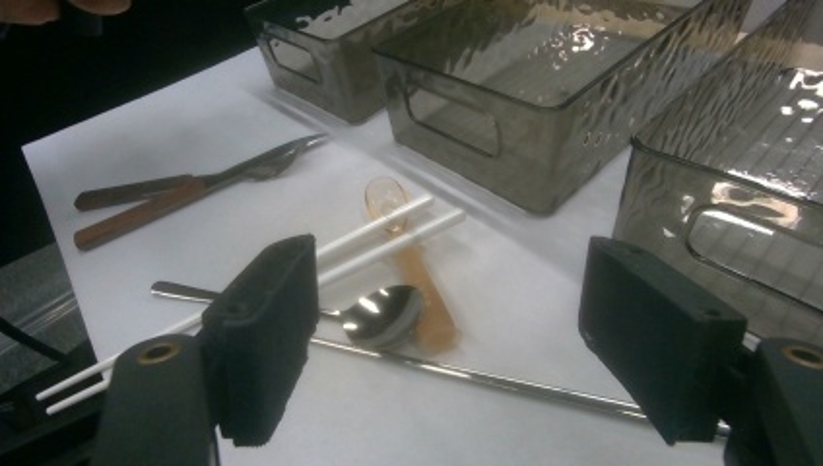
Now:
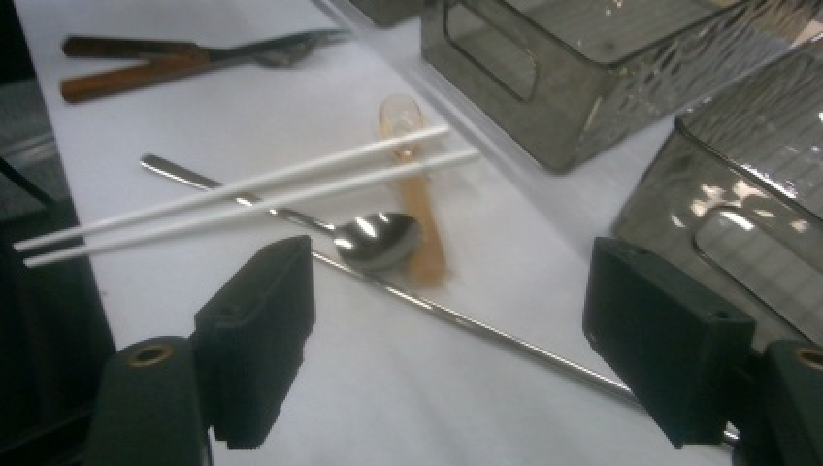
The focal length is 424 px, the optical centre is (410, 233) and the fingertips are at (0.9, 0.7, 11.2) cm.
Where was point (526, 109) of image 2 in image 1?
[499, 164]
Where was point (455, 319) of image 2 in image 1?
[472, 377]
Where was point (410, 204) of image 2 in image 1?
[408, 275]
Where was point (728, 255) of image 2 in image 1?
[733, 255]
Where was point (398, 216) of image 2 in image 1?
[398, 288]
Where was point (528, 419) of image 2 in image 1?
out of view
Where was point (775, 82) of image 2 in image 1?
[718, 88]
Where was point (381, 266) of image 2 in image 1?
[390, 339]
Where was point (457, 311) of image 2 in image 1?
[473, 369]
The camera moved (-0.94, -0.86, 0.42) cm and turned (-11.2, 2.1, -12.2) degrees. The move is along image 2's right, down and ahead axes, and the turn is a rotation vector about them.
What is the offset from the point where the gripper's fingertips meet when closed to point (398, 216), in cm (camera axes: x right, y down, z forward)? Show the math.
In image 1: (398, 288)
Lens distortion: small
With the camera's turn undone = (398, 288) rotated by (11.2, -2.1, 12.2) degrees = (380, 200)
Shift in x = 380 − 398 = -18 px
Pixels from centre = 380 − 410 = -30 px
Depth = (focal length × move right − pixels from centre × move ahead) / shift = (424 × (-0.94) − (-30) × 0.42) / (-18) = (-398.56 − (-12.6)) / (-18) = -385.96 / (-18) = 21.4 cm
Right of the camera = (x − centre x) × depth / focal length = (398 − 410) × 21.4 / 424 = -0.6 cm
Down from the camera = (y − centre y) × depth / focal length = (216 − 233) × 21.4 / 424 = -0.9 cm
Offset = (right, down, depth) − fingertips = (-0.6, -0.9, 21.4) − (0.9, 0.7, 11.2) = (-1.5, -1.6, 10.2) cm
Between the fingers? no
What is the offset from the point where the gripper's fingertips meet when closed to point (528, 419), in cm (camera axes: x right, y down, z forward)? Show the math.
In image 1: out of view, so can't triangulate
Estimated depth ≈ 17.9 cm
Right of the camera = (x − centre x) × depth / focal length = (528 − 410) × 17.9 / 424 = 5.0 cm
Down from the camera = (y − centre y) × depth / focal length = (419 − 233) × 17.9 / 424 = 7.9 cm
Offset = (right, down, depth) − fingertips = (5.0, 7.9, 17.9) − (0.9, 0.7, 11.2) = (4.1, 7.2, 6.7) cm
Between the fingers? no
